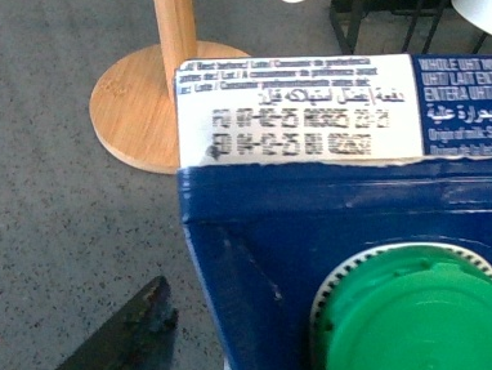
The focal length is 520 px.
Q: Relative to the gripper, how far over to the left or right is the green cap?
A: right by 0.009 metres
